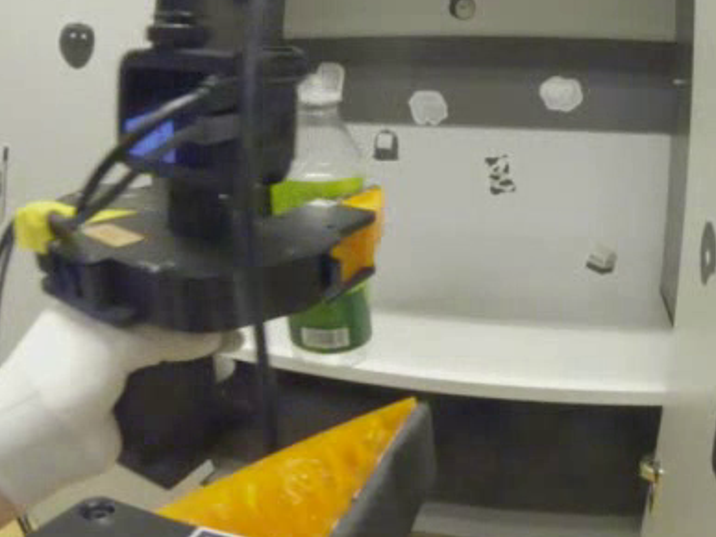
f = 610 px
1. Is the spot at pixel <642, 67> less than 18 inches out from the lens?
No
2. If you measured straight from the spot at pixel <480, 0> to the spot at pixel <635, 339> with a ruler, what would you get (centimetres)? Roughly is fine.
Approximately 47 centimetres
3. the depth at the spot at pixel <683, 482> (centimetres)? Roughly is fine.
Approximately 33 centimetres
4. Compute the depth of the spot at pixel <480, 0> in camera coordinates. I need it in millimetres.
Approximately 628 millimetres
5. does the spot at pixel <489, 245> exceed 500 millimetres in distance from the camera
Yes
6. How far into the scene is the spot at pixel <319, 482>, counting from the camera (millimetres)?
Approximately 123 millimetres
